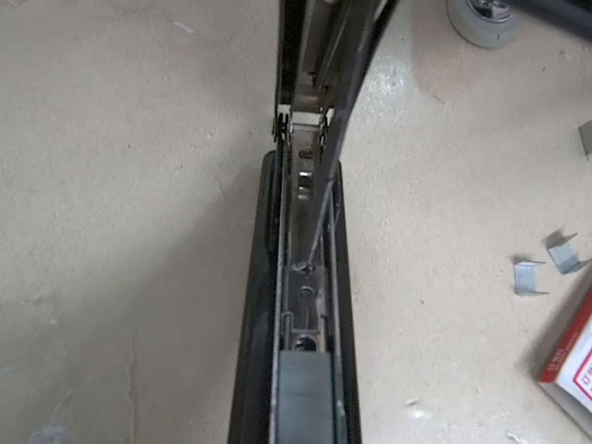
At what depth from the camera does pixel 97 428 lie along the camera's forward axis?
158 millimetres

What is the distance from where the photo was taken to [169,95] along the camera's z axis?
0.632 feet

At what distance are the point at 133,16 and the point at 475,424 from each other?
8.31 inches

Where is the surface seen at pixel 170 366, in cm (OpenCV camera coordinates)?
(-4.6, 4.9, 16.7)

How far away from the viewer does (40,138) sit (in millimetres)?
179

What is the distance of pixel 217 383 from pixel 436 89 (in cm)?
15.6

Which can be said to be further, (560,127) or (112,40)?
(560,127)

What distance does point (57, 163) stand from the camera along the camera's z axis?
0.584 ft

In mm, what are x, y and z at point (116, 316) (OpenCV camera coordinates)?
(-65, 32, 168)

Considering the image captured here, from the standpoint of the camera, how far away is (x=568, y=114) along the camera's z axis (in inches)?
8.93

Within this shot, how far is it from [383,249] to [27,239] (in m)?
0.137

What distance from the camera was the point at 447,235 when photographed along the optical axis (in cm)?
19.9

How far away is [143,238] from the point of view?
0.176m

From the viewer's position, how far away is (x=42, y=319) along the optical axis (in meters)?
0.163

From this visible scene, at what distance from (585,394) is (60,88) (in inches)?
9.30

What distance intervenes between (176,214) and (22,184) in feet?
0.186

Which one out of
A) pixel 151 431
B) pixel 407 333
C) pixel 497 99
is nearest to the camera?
pixel 151 431

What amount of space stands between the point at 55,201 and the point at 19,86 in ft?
0.154

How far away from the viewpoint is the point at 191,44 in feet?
0.657

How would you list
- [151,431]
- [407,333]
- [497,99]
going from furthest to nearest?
[497,99]
[407,333]
[151,431]

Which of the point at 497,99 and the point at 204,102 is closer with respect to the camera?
the point at 204,102

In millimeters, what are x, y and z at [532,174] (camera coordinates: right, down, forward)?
(110, -20, 214)

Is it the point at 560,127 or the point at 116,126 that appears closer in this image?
the point at 116,126
